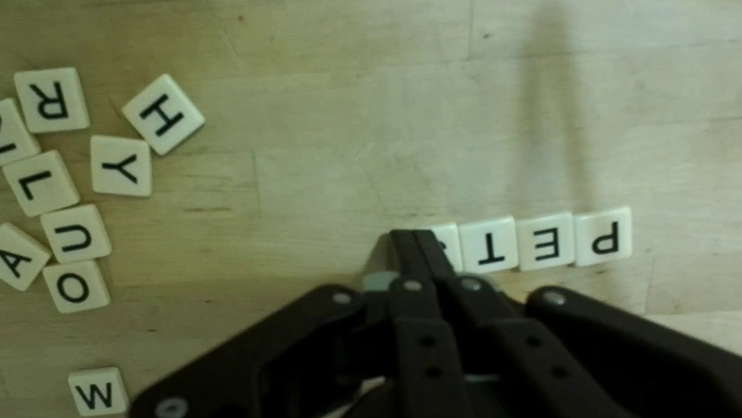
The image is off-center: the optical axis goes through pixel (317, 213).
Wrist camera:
What is the 3D position of the tile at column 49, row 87 relative to the camera, given as x, y, z in m with axes x right, y down, z forward?
-0.082, -0.038, 0.154
